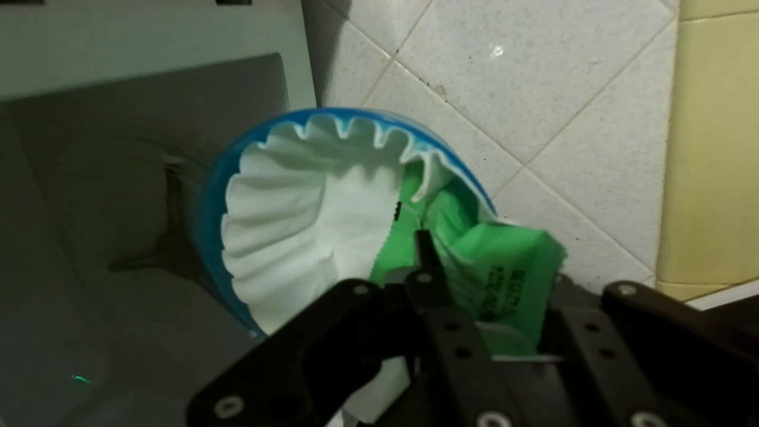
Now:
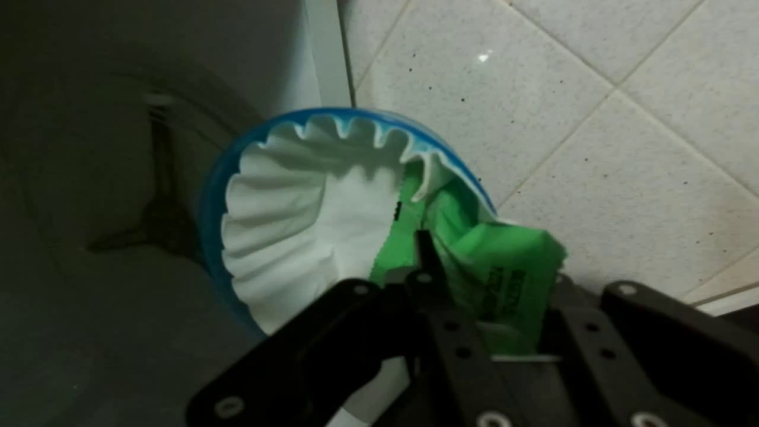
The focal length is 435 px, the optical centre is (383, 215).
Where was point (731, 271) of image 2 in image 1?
hidden
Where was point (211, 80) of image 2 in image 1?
[215, 148]
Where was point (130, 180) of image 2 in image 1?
[146, 217]
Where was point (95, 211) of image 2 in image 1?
[115, 239]
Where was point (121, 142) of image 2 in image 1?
[140, 188]
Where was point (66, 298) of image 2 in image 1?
[86, 308]
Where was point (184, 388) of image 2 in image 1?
[186, 387]
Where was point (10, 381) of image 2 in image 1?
[39, 378]
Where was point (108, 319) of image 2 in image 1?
[122, 327]
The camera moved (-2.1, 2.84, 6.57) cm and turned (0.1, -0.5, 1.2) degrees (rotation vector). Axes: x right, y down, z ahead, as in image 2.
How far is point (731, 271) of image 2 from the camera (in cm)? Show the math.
Match in image 1: hidden, so can't triangulate
Estimated depth: about 23.0 cm
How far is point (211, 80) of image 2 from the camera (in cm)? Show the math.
Match in image 1: (215, 148)
Lens distortion: small
Without the rotation = (215, 148) rotated by (-0.1, 0.5, -1.2) degrees = (218, 152)
Parallax in y = 152 - 80 = 72 px
Pixels from centre = 152 - 215 = -63 px
Depth = (focal length * move down - pixels from centre * move ahead) / parallax = (435 * 2.84 - (-63) * 6.57) / 72 = (1235.4 - (-413.91)) / 72 = 1649.31 / 72 = 22.9 cm
